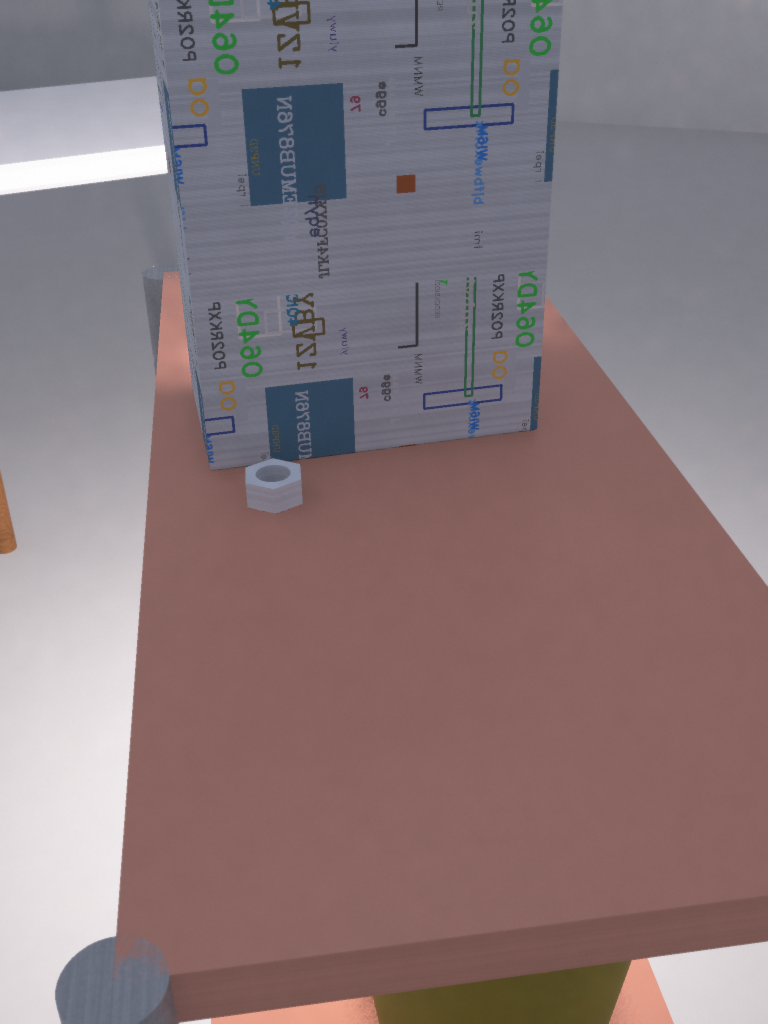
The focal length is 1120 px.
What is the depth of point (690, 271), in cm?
220.9
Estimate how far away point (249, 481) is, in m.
0.323
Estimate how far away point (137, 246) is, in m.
2.401
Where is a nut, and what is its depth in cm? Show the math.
Location: (273, 486)
Edges: (246, 487), (301, 484)
Apparent span = sqrt((301 - 246)^2 + (487 - 484)^2) = 55 px
True span: about 1.6 cm
Distance from the camera = focal length * true span / apparent span = 1120 * 1.6 / 55 = 32.6 cm
